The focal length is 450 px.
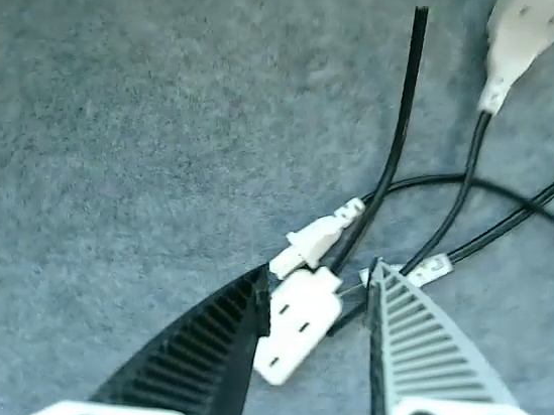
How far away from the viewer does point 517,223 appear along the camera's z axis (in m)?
0.205

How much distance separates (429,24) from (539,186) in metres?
0.095

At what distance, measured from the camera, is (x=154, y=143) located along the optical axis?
0.803ft

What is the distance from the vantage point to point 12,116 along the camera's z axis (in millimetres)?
262

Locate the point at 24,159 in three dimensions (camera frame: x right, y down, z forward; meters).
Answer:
(-0.139, -0.026, 0.258)

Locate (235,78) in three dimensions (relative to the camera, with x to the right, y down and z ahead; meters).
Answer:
(-0.021, -0.068, 0.240)

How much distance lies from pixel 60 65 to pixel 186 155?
90mm

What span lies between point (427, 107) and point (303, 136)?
62 mm

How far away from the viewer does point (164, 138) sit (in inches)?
9.60

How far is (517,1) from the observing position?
0.595ft

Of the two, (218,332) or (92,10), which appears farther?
(92,10)

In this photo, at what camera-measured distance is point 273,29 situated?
9.41 inches

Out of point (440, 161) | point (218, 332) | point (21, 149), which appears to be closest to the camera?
point (218, 332)

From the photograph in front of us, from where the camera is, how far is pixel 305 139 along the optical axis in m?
0.230

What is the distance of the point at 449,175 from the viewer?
21.3 centimetres

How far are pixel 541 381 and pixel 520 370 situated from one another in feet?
0.033

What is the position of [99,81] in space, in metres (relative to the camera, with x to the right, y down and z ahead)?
(-0.096, -0.069, 0.254)

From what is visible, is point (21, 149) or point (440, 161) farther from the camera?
point (21, 149)

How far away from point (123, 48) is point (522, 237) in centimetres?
22.5

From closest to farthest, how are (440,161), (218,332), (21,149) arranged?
(218,332), (440,161), (21,149)

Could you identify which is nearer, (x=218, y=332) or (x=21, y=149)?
(x=218, y=332)

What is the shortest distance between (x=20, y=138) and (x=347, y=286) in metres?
0.196

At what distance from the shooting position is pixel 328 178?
22.6cm
